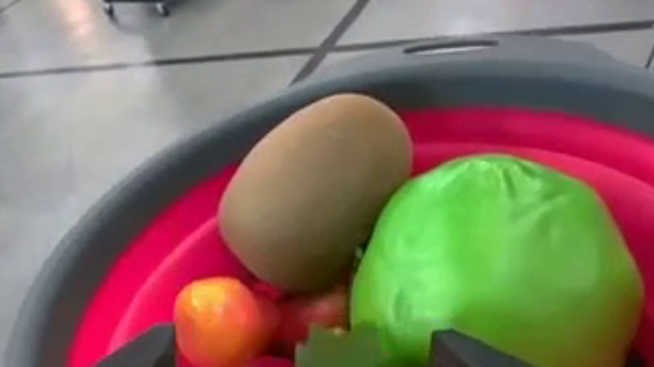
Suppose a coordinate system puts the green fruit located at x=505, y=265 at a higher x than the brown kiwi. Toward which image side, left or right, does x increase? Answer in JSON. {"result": "right"}
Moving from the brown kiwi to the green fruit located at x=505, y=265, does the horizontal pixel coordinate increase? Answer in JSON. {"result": "yes"}
